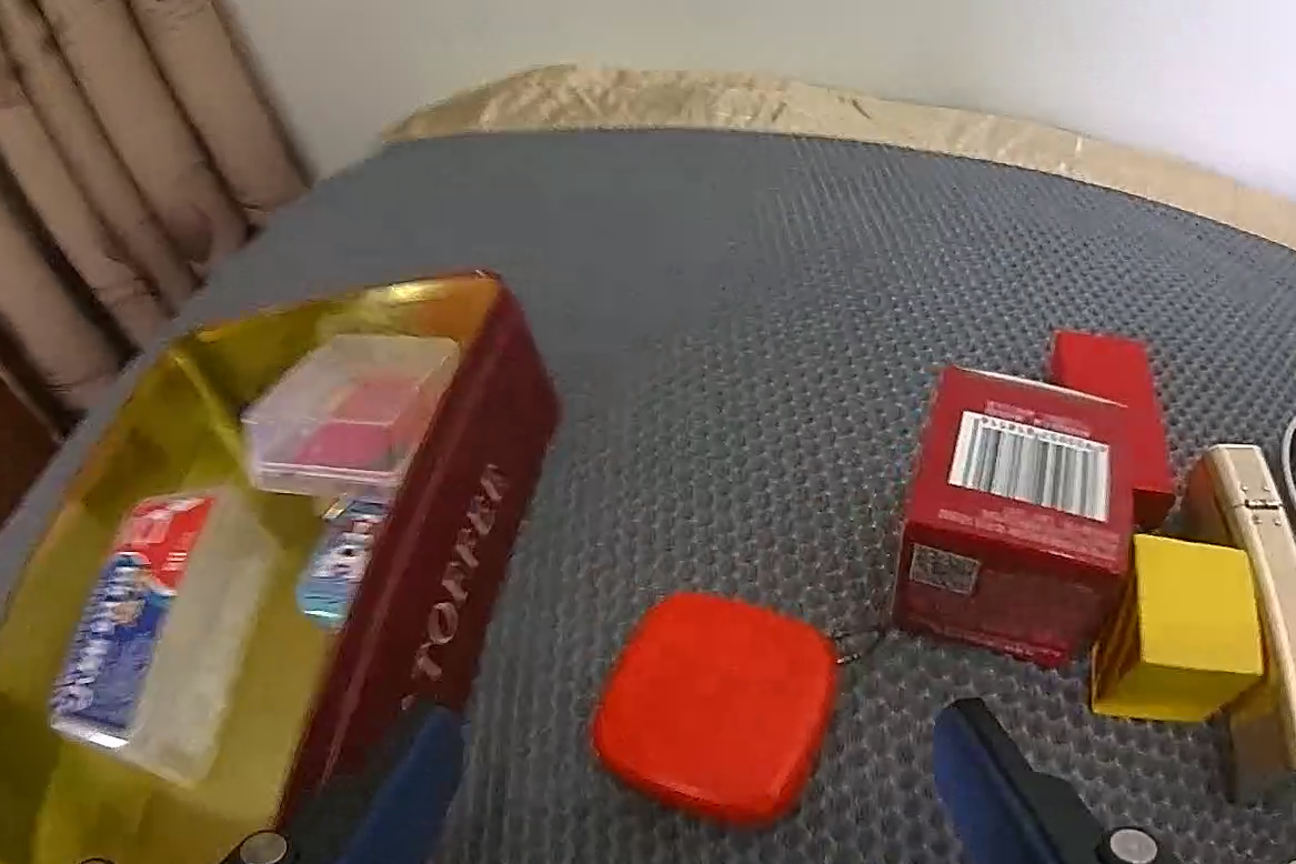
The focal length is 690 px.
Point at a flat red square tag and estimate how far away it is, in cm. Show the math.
Position in the image: (716, 722)
Endpoints: (612, 667), (822, 746)
Span in pixels = sqrt((822 - 612)^2 + (746 - 667)^2) = 224 px
Real span ≈ 4.4 cm
Depth = focal length * real span / span in pixels = 690 * 4.4 / 224 = 13.6 cm
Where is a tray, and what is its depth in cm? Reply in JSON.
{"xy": [470, 545], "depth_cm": 15.9}
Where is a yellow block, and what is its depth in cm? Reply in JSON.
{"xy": [1184, 629], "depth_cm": 10.4}
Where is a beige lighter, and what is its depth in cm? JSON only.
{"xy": [1277, 599], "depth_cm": 10.0}
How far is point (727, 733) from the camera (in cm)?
12.2
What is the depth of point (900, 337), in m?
0.202
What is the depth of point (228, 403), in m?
0.242
